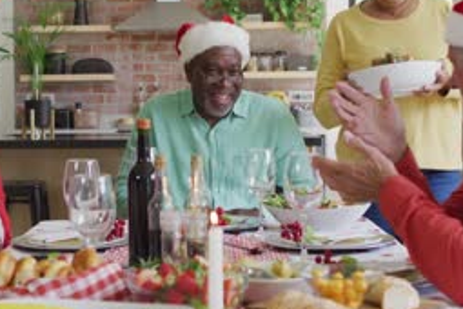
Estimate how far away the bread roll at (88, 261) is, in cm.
154.5
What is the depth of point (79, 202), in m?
1.740
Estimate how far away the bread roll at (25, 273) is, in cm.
148.2
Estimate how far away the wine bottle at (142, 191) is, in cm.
181.2
